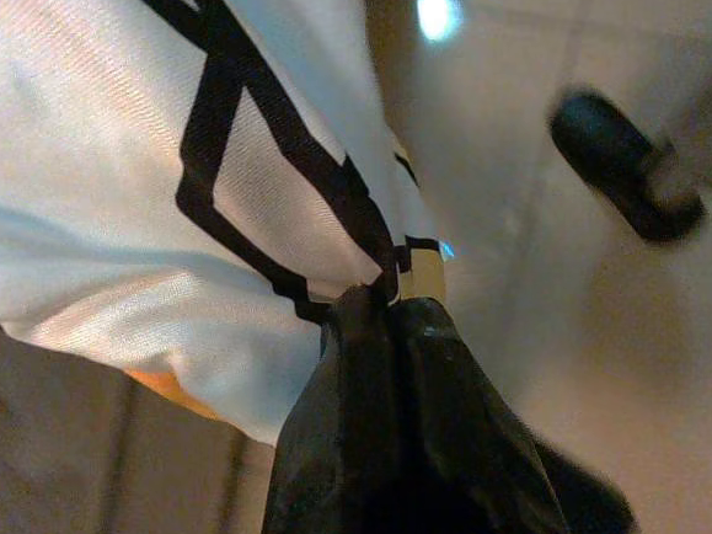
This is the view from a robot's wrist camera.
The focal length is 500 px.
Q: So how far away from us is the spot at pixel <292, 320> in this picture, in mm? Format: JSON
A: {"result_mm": 103}
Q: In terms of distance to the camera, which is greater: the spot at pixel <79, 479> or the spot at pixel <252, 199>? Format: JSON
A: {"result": "spot at pixel <79, 479>"}
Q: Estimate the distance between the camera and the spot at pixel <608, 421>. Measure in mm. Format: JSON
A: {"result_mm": 558}
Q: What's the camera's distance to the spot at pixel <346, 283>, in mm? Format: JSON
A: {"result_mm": 103}
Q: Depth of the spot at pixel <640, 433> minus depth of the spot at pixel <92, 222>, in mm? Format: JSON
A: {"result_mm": 459}
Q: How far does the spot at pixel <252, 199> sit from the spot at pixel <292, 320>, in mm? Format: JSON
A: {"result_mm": 26}
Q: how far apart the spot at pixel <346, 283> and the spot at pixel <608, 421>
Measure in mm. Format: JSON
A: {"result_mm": 561}
